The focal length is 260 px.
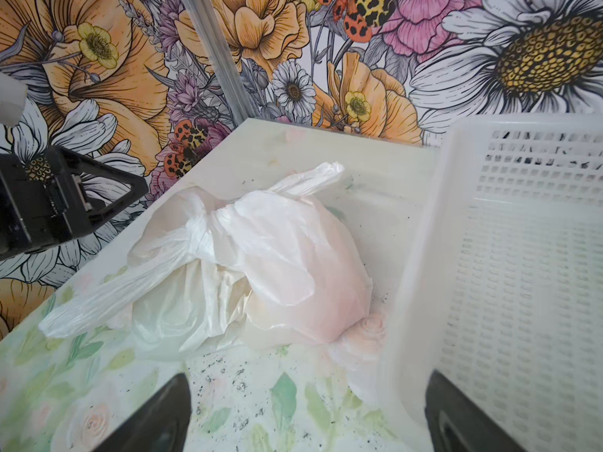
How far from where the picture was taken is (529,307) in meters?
0.268

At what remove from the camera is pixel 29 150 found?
1.524 feet

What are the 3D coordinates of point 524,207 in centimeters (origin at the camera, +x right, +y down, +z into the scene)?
(29.4, -2.2, 33.7)

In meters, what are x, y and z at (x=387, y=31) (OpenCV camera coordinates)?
(0.136, -0.286, 0.421)

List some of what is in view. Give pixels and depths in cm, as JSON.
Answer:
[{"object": "knot", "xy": [201, 234], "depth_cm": 28.3}]

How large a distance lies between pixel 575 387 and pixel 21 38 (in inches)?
32.22

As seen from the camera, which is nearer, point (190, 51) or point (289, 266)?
point (289, 266)

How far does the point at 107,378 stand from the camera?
0.356 meters

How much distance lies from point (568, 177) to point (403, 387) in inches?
12.47

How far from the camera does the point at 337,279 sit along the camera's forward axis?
269 millimetres

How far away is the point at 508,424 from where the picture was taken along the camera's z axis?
217mm

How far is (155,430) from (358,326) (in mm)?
269

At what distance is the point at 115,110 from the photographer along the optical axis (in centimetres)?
54.4

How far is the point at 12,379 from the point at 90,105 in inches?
17.76

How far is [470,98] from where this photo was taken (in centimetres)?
40.7

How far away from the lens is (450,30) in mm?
370

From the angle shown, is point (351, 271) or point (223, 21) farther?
point (223, 21)
